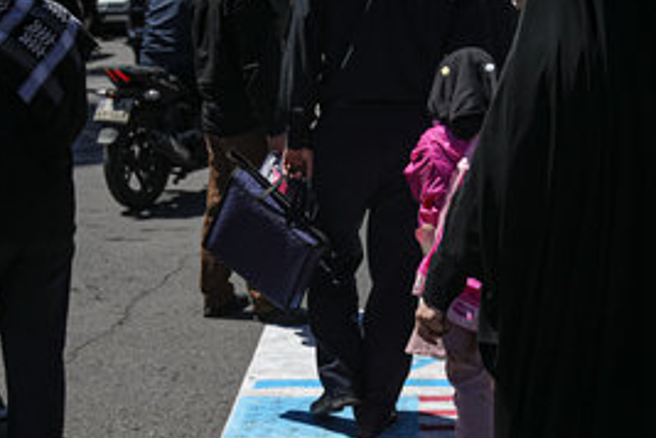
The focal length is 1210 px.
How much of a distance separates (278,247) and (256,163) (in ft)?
6.21

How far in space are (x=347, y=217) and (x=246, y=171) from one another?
19.3 inches

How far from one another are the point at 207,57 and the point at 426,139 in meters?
2.61

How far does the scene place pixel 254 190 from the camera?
5059 millimetres

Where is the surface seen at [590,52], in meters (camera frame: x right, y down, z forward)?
(0.62, -0.39, 2.85)

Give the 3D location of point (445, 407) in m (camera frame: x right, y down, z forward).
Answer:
(0.53, 0.84, 5.36)

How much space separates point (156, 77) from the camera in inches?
375

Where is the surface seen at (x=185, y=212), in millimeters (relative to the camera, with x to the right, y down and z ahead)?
(-1133, -43, 9854)

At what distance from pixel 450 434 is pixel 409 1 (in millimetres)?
1787

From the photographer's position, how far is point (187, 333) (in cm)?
656

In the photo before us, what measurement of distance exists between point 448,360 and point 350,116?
1293 mm

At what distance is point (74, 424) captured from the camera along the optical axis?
518cm

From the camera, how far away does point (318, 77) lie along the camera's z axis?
16.4ft

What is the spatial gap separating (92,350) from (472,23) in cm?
265

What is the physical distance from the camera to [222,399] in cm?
551

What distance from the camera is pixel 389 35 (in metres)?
4.87

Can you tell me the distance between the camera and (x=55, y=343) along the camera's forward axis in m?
4.22

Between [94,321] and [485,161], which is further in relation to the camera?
[94,321]

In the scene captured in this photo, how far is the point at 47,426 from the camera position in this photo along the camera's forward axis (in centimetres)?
421
